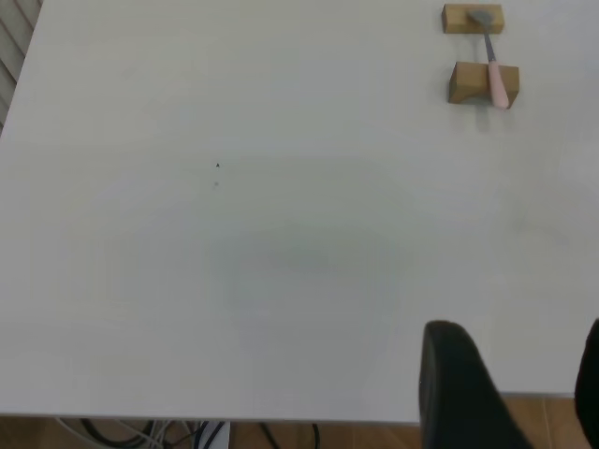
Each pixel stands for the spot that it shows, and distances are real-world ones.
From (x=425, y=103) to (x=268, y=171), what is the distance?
0.171 meters

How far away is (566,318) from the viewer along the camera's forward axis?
0.472 m

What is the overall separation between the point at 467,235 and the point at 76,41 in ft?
1.461

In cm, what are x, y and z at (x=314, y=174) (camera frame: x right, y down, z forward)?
(0.8, -5.3, 53.5)

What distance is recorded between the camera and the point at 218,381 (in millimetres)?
456

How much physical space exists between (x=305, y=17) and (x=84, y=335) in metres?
0.390

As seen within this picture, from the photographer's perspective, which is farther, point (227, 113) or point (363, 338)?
point (227, 113)

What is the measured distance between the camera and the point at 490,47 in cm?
57.7

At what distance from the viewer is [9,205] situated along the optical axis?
20.72 inches

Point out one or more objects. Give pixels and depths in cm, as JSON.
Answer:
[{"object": "table", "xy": [280, 282], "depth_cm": 49.0}]

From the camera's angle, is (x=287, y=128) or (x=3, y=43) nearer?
(x=287, y=128)

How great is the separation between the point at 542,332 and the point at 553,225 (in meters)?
0.099

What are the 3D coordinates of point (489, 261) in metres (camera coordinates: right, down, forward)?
(0.158, 0.026, 0.495)

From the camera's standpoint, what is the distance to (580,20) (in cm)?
60.9

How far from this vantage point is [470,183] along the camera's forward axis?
20.78 inches

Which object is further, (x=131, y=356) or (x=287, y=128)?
(x=287, y=128)

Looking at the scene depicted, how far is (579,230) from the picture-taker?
506 mm

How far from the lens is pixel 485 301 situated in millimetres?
480
